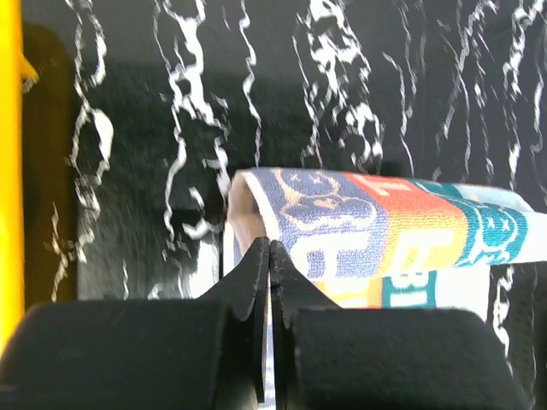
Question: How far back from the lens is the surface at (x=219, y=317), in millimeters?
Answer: Depth: 38 millimeters.

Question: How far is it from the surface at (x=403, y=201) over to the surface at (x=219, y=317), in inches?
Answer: About 7.0 inches, straight-line.

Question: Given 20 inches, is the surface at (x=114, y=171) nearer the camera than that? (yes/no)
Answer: Yes

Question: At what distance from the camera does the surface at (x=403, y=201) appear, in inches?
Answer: Its depth is about 7.7 inches.

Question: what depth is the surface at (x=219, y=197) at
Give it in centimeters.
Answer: Somewhere near 21.7 centimeters.

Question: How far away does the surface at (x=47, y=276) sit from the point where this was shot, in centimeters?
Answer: Looks like 18.1 centimeters.

